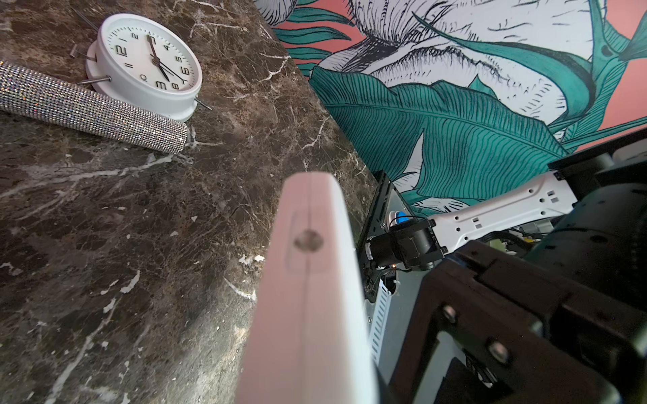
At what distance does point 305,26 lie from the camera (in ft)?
2.019

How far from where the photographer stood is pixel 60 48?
9.83 inches

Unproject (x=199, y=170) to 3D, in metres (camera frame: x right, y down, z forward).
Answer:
(-0.160, -0.031, 0.310)

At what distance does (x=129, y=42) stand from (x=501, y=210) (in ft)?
1.821

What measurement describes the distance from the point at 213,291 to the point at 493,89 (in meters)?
0.681

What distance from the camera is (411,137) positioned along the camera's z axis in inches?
25.72

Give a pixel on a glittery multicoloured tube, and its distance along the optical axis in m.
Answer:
(88, 108), 0.216 m

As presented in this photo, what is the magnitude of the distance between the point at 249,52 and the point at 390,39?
1.118 ft

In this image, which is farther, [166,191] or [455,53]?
[455,53]

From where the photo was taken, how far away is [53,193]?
0.206 m

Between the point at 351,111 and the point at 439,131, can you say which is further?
the point at 351,111

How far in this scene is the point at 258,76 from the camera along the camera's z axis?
0.474 m

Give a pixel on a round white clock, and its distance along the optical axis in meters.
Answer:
[147,63], 0.268 meters

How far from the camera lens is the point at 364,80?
2.053ft

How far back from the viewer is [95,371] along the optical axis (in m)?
0.186

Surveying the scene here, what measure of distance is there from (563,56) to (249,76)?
635 millimetres

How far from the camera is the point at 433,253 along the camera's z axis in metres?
0.404

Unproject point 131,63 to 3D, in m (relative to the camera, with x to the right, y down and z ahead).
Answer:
(-0.208, -0.138, 0.253)

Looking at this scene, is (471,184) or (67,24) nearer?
(67,24)
